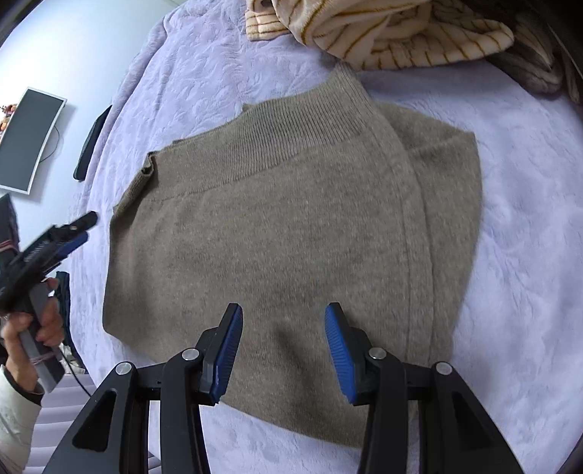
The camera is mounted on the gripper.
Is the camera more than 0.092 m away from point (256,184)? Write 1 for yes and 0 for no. 1
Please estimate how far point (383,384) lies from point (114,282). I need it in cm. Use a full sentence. Measured in 3D, the distance from point (383,384) to point (114,282) is 36.9 cm.
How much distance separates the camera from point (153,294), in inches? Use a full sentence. In camera coordinates, point (153,294) has a depth of 9.0 in.
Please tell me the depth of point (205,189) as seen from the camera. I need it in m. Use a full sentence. The depth of point (205,189) is 0.219 m.
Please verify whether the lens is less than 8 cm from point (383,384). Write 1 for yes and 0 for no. 1
